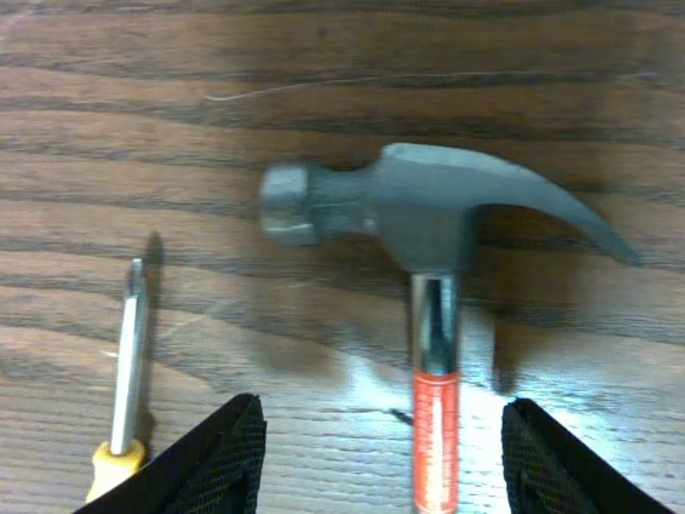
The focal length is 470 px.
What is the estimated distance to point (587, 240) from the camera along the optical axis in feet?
0.289

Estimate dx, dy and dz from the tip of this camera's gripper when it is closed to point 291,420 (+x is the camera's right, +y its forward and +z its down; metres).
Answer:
(-0.020, 0.020, 0.006)

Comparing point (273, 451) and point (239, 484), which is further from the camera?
point (273, 451)

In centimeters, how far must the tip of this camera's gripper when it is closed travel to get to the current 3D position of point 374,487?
3.2

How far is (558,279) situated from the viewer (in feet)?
0.300

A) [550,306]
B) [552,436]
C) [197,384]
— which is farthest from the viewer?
[197,384]

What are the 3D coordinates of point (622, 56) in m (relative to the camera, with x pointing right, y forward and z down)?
(0.050, 0.078, -0.036)

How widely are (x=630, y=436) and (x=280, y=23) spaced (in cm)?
11.4

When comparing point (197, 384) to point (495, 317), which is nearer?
point (495, 317)

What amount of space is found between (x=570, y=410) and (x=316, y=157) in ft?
0.257

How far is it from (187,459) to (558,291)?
0.243 ft

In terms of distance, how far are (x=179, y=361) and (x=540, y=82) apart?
0.102 m

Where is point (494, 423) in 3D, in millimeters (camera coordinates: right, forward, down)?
(35, 104, 38)

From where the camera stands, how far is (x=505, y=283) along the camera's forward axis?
0.094 m

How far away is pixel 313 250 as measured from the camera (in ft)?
0.332

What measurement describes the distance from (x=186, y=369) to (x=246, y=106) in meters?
0.065

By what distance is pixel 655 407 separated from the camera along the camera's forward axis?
0.095 m

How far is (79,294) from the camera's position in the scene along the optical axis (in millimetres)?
118

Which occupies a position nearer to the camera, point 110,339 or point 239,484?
point 239,484

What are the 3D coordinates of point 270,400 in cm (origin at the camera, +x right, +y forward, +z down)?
(-1.7, 11.5, 3.5)

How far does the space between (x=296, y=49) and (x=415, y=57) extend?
2.3cm

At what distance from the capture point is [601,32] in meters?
0.078

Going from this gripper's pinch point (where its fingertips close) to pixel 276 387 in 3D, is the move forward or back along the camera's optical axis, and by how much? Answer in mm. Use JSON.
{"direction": "forward", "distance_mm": 19}

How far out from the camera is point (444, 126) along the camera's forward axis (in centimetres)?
8.8

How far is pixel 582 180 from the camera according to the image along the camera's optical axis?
0.085 metres

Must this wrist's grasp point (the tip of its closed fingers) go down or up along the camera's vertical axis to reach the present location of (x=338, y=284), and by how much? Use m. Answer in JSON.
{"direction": "up", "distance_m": 0.028}

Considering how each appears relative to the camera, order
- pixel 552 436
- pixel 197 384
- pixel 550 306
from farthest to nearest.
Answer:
pixel 197 384 > pixel 550 306 > pixel 552 436
